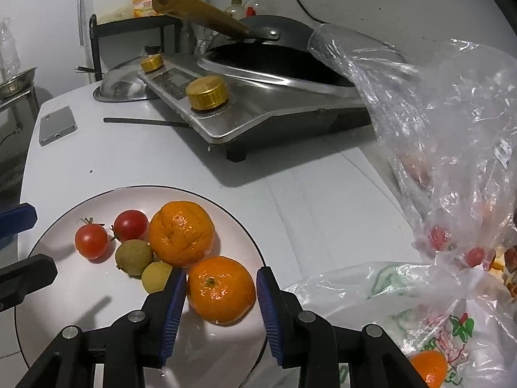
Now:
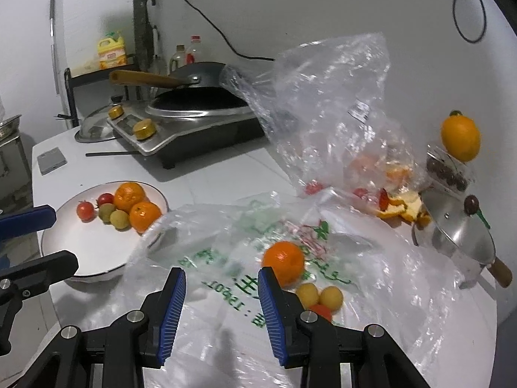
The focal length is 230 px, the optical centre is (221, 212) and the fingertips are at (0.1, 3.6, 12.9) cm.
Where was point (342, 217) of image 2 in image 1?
[488, 316]
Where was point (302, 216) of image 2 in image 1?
[448, 305]
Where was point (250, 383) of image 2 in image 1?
out of view
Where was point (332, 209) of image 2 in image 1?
[479, 301]
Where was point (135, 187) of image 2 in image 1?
[196, 217]
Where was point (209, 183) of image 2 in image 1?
[308, 204]
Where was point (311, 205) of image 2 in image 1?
[460, 290]
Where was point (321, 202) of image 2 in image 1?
[469, 289]
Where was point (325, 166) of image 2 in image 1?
[460, 216]
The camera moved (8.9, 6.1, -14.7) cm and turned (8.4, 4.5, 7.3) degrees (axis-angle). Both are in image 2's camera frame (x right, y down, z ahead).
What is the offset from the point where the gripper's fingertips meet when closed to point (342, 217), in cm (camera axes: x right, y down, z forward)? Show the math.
Match in image 1: (488, 316)
Lens distortion: too large to triangulate
Estimated depth ≈ 21.9 cm
Right of the camera ≈ 12.9 cm
Down from the camera ≈ 0.5 cm
From the fingertips = (right, down, depth) − fingertips = (12.9, 0.5, 21.9) − (0.1, 3.6, 12.9) = (12.8, -3.1, 9.0) cm
Between the fingers? no
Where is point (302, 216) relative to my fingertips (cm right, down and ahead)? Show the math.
Match in image 1: (448, 305)
Lens distortion: too large to triangulate
Estimated depth ≈ 25.2 cm
Right of the camera ≈ 9.3 cm
Down from the camera ≈ 0.5 cm
From the fingertips = (right, down, depth) − fingertips = (9.3, 0.5, 25.2) − (0.1, 3.6, 12.9) = (9.2, -3.1, 12.3) cm
Between the fingers? no
